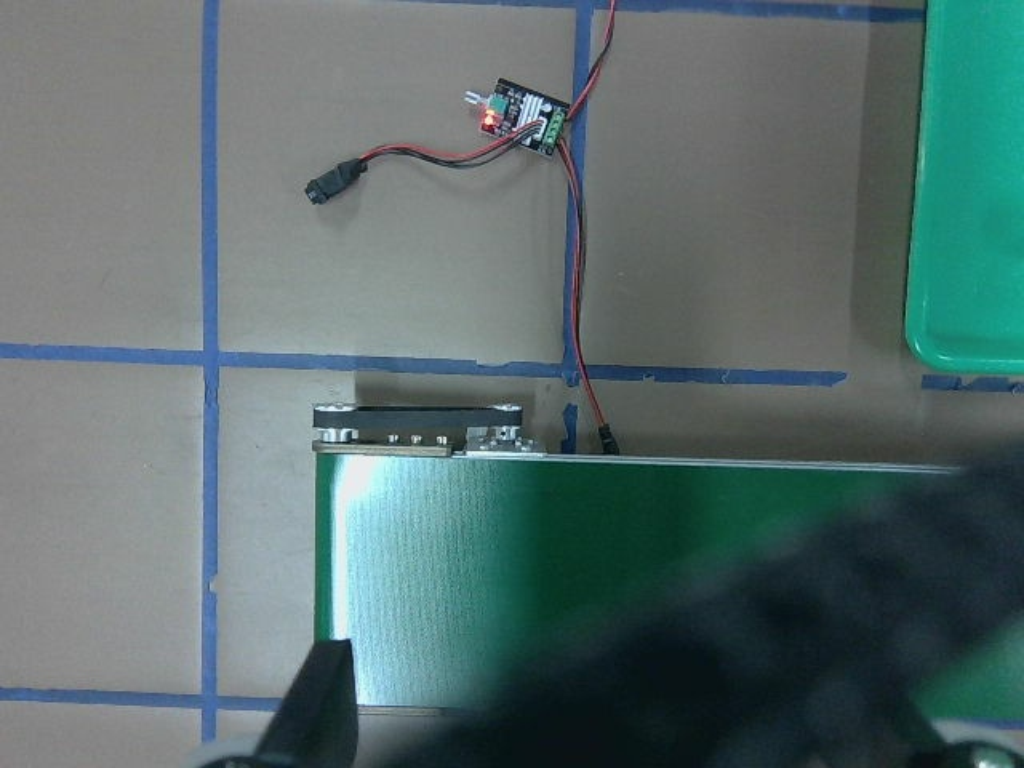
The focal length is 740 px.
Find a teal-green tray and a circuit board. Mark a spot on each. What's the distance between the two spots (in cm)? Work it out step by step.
Teal-green tray: pixel (965, 284), depth ≈ 49.3 cm
Circuit board: pixel (514, 104), depth ≈ 47.7 cm
Gap in the image plane ≈ 32.0 cm
Depth gap = 49.3 - 47.7 = 1.6 cm
Total distance = √(gap in the image plane² + depth gap²) = √(32.0² + 1.6²) = 32.0 cm
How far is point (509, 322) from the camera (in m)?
0.495
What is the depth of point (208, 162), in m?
0.486
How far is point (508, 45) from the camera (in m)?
0.480
